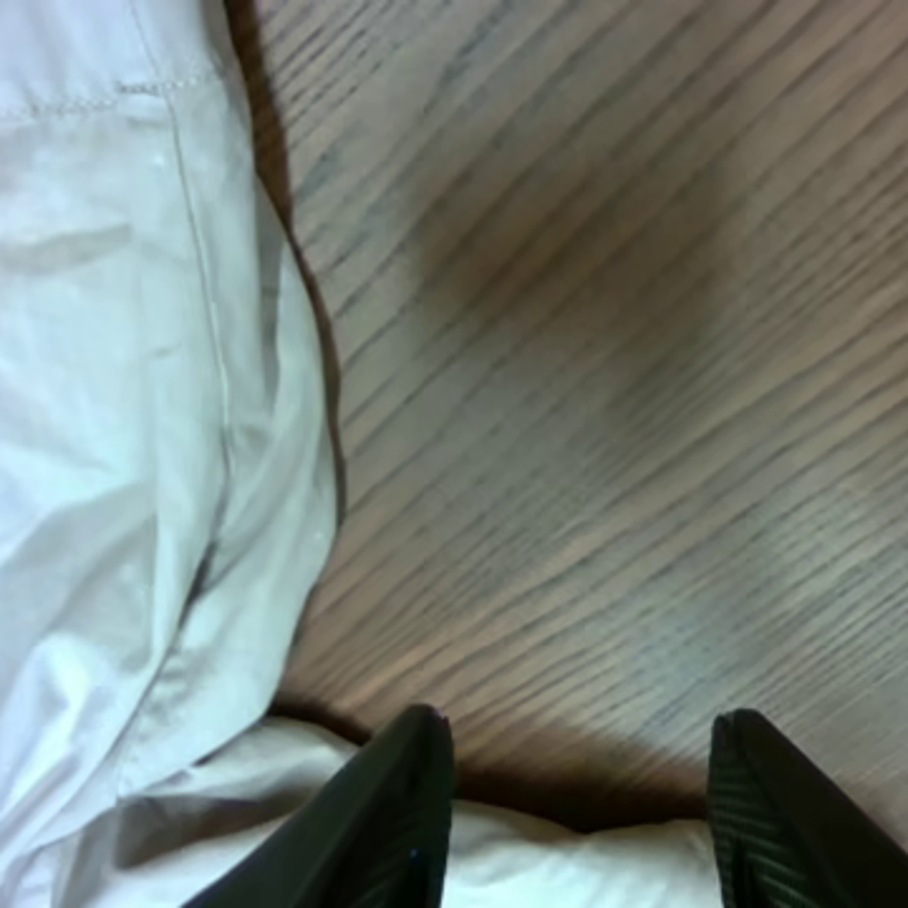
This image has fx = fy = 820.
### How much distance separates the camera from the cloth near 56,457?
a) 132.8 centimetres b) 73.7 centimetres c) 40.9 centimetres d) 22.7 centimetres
d

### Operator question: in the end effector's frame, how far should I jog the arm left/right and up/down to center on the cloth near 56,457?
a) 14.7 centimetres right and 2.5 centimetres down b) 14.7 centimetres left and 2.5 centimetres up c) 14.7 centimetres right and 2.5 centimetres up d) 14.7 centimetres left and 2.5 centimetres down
d

